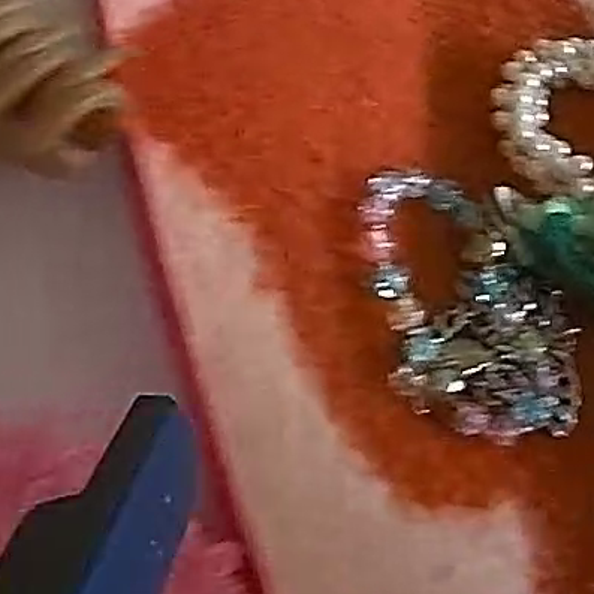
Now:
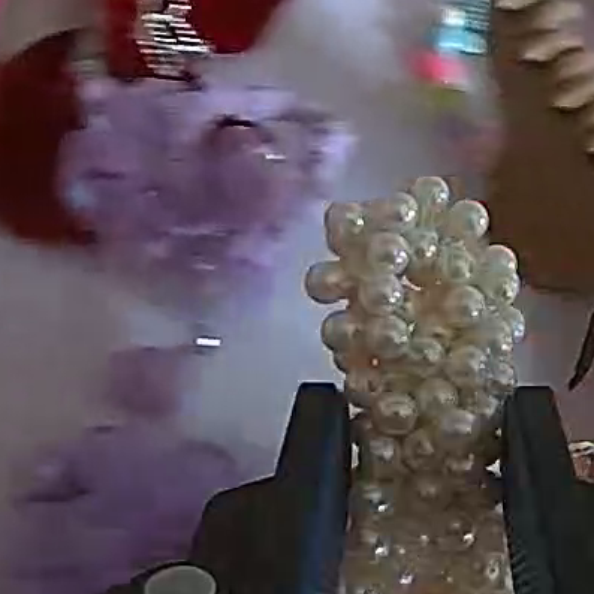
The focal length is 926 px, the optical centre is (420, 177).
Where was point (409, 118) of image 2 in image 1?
out of view
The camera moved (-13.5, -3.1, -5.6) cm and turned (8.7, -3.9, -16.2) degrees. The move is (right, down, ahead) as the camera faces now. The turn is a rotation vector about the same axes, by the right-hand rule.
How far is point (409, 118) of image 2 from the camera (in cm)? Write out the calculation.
Match in image 1: out of view, so can't triangulate
Depth ≈ 27.4 cm
